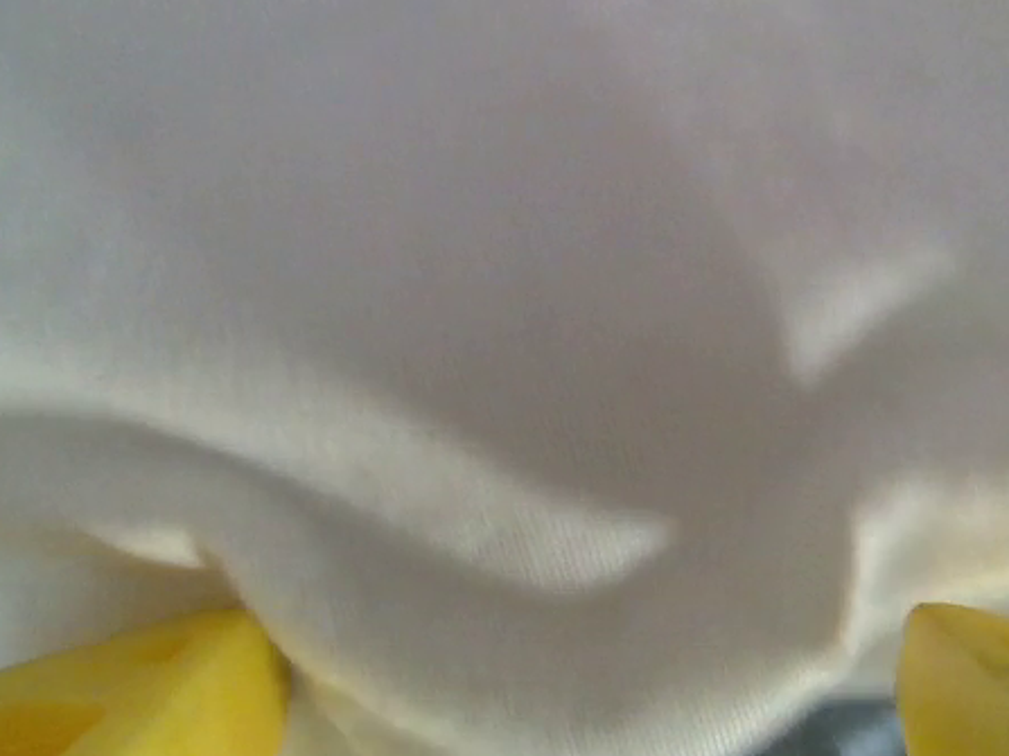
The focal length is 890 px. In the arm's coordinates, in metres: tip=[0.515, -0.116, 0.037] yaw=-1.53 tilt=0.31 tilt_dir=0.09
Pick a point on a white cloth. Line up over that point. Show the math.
White cloth: at (536, 118)
Where the gripper would land: (593, 638)
Error right in the image ≈ -0.007 m
Error up in the image ≈ 0.055 m
Image right, in the arm's axes = (cos(yaw), sin(yaw)) = (cos(-1.53), sin(-1.53)) = (0.041, -0.999)
Image up, in the arm's axes = (-sin(yaw), cos(yaw)) = (0.999, 0.041)
Move = error right · image right + error up · image up = -0.007 · (0.041, -0.999) + 0.055 · (0.999, 0.041) = (0.055, 0.009) m
New position = tip + move = (0.515, -0.116) + (0.055, 0.009) = (0.570, -0.107) m
Length of the move = √(0.055² + 0.009²) = 0.056 m
Lined up already (within 0.02 m)? 0.056 ≥ 0.02, so no
